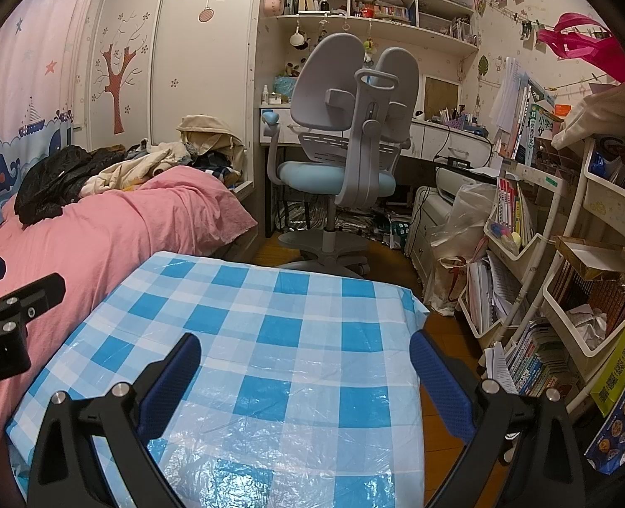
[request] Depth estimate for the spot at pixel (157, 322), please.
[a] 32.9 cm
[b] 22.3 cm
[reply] a
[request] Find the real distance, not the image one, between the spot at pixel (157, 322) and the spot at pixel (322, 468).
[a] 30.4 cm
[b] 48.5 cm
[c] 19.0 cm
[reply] a
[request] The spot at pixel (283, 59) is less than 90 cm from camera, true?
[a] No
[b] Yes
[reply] a
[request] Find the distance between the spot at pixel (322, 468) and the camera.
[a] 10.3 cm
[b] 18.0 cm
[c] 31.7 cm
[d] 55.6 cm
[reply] b
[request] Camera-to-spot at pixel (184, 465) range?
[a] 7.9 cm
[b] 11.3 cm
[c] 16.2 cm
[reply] c
